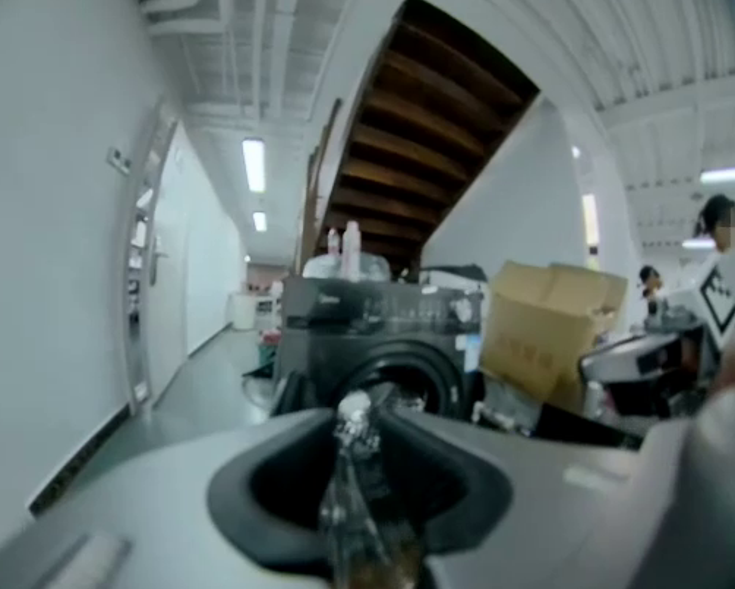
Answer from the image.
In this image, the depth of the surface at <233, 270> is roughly three hundred thirty-seven centimetres.
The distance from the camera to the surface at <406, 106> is one hundred twenty-seven centimetres.
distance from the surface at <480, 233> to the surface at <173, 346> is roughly two hundred eighty-seven centimetres
